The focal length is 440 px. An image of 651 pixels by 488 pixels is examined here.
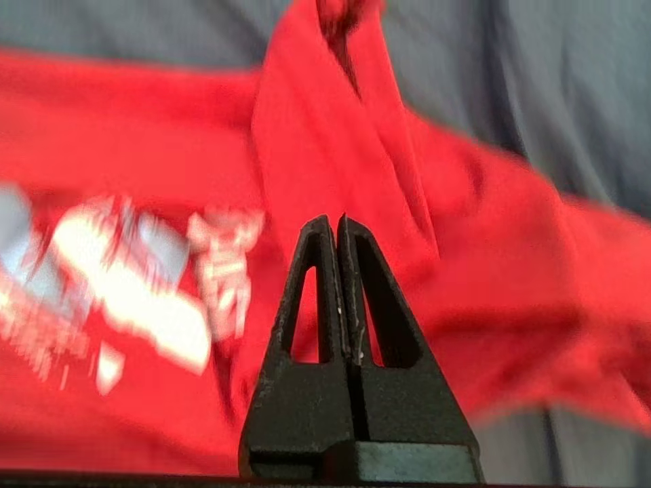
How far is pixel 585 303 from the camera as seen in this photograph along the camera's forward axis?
0.151 meters

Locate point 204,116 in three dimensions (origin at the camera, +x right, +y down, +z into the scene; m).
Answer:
(-0.054, -0.057, 0.192)

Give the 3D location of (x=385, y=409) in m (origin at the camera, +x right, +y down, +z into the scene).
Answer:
(0.010, 0.028, 0.075)

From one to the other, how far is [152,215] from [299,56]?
9.5cm

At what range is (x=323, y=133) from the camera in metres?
0.191

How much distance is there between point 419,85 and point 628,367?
150 millimetres

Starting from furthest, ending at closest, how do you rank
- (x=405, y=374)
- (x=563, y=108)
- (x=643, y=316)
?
(x=563, y=108) > (x=643, y=316) > (x=405, y=374)

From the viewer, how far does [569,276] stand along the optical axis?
0.155 m

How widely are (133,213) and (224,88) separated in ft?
0.226

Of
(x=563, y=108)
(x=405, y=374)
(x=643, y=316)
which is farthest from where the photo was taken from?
(x=563, y=108)

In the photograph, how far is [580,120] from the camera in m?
0.221

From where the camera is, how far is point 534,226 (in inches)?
6.51

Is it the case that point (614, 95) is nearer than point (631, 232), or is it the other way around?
point (631, 232)

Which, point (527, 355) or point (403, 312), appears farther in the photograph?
point (527, 355)

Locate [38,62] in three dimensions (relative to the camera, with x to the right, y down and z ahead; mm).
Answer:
(-125, -79, 180)

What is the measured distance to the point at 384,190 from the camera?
0.177 m

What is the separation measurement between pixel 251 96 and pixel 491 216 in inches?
4.53

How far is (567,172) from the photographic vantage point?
0.221m

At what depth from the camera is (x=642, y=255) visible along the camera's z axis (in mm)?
165

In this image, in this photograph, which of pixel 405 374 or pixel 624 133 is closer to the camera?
pixel 405 374

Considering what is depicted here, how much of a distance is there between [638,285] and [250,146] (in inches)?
6.30

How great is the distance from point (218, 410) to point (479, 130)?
18.4 centimetres

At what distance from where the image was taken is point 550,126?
220 millimetres
